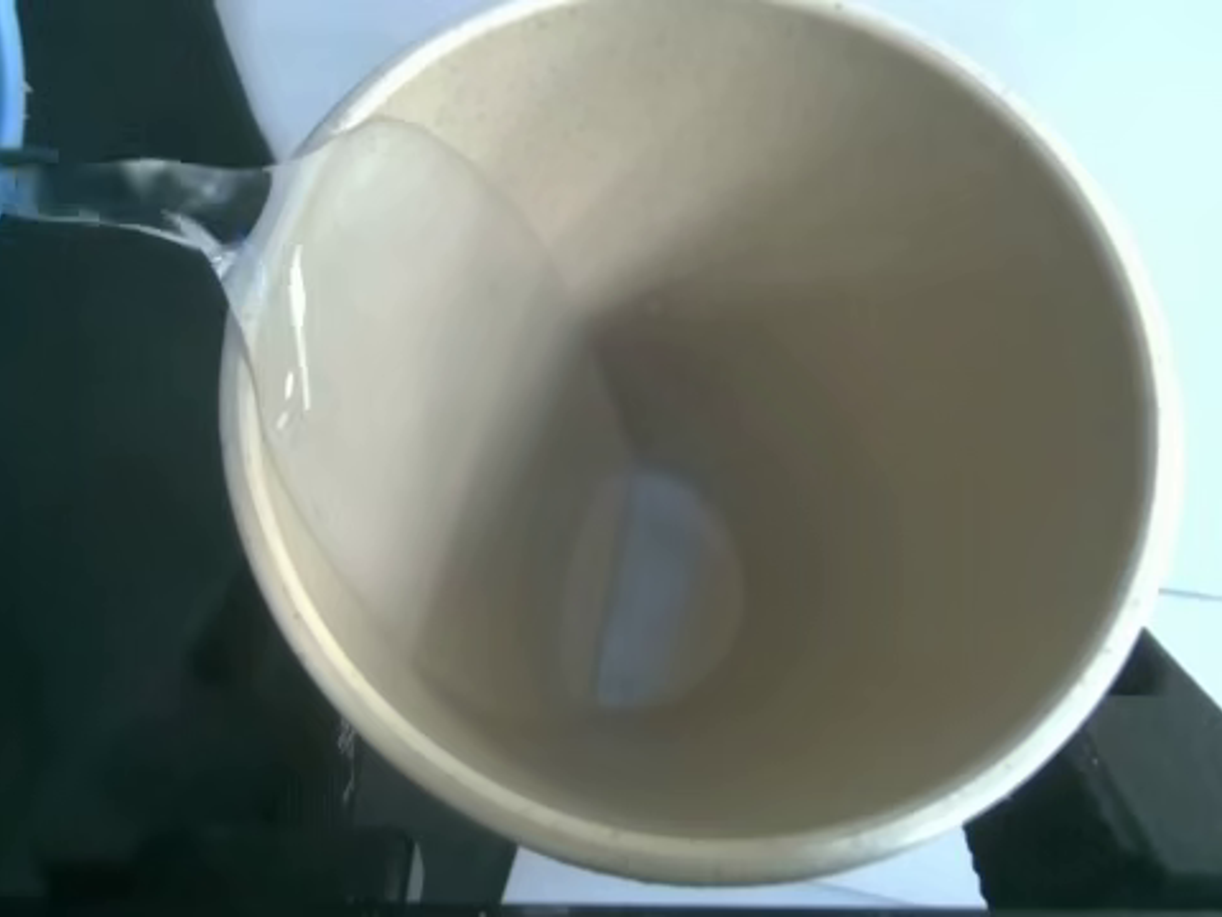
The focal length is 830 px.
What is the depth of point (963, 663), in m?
0.080
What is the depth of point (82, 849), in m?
0.063
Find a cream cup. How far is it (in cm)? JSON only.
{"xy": [793, 383], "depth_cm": 11.9}
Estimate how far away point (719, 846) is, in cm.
5.6
